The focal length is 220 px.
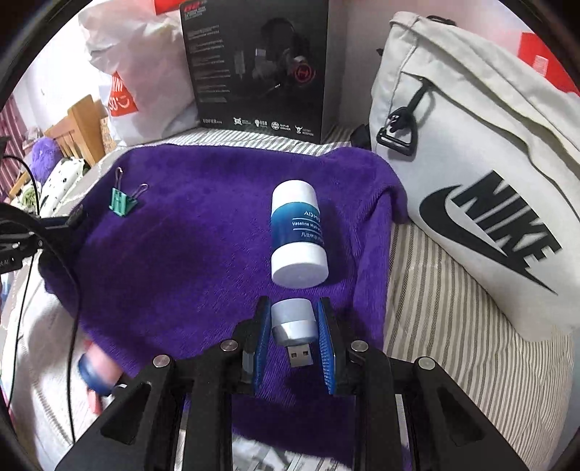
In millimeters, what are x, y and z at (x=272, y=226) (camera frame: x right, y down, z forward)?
(-16, -14, 155)

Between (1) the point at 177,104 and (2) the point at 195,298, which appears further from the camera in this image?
(1) the point at 177,104

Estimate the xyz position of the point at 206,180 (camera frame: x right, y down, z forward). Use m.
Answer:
(-0.094, -0.071, 0.218)

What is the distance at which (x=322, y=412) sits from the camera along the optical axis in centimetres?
10.3

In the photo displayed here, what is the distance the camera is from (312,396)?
10.9 cm

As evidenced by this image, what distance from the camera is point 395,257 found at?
0.17m

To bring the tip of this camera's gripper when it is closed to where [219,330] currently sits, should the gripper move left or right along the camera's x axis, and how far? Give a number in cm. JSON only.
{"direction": "left", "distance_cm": 5.1}

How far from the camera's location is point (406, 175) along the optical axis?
0.16 meters

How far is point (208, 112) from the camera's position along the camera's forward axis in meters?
0.29

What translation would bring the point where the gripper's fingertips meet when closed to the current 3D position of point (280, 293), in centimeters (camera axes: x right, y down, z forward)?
(-1.1, -0.4, 2.1)

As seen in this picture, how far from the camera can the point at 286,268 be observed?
0.430ft

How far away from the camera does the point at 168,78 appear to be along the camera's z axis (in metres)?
0.22

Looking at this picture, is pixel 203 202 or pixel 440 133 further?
pixel 203 202

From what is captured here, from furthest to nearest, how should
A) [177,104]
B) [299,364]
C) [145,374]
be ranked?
[177,104] > [299,364] > [145,374]

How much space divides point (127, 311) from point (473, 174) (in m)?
0.28

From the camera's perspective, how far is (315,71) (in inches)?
7.55

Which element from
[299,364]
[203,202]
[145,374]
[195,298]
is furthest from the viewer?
[203,202]

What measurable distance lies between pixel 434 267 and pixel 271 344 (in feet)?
0.48

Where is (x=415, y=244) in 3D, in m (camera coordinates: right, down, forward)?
(0.109, -0.002, 0.180)

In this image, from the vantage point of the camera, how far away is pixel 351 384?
63 millimetres

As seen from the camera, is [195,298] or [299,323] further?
[195,298]

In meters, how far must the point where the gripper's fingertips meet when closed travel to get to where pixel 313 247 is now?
0.04

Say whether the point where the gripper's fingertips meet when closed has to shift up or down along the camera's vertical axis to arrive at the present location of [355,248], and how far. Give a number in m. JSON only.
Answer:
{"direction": "up", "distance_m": 0.035}

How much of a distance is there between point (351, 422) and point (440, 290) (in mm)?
123

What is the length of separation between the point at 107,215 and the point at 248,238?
0.20m

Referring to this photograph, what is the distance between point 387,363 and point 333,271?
0.10m

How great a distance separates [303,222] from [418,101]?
0.13m
